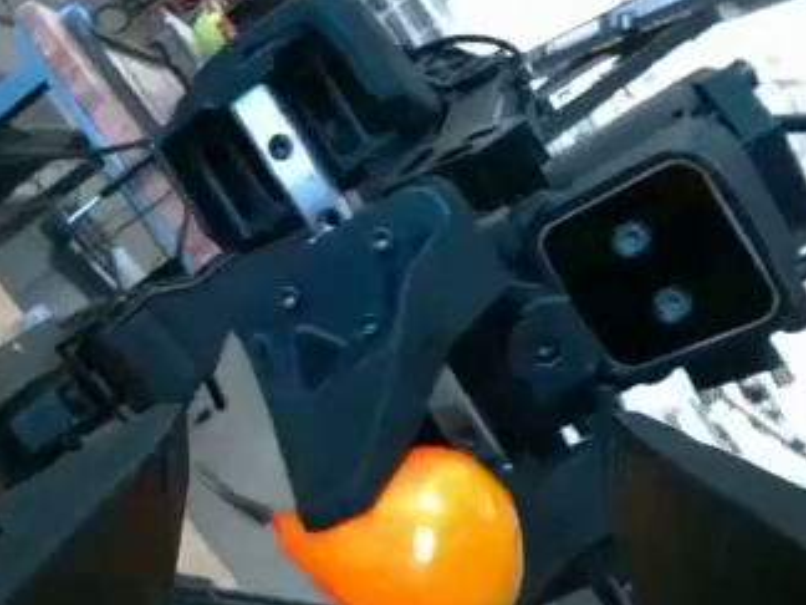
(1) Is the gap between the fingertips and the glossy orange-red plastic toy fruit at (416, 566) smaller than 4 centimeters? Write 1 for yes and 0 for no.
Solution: 1
